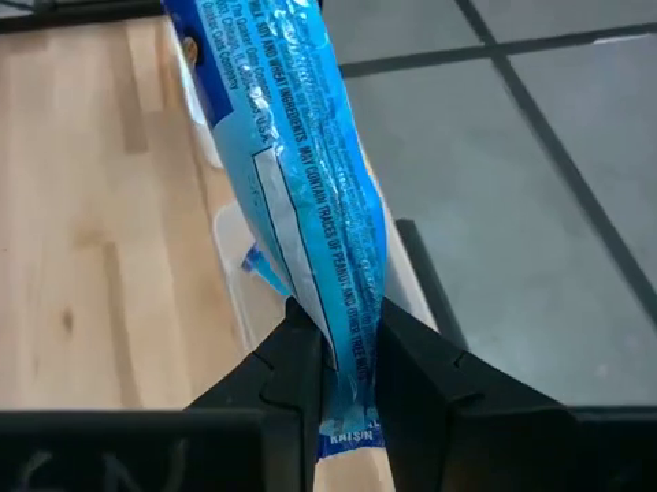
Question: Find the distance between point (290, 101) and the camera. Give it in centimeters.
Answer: 8.7 cm

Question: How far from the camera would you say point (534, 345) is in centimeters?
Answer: 132.9 cm

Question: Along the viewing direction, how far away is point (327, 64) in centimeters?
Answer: 9.3 cm

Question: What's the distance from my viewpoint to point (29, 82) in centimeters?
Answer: 47.9 cm

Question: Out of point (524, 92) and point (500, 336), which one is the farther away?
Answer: Point (524, 92)

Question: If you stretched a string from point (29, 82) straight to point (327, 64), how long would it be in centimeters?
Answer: 53.0 cm

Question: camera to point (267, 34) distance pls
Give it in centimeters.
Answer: 8.7 cm

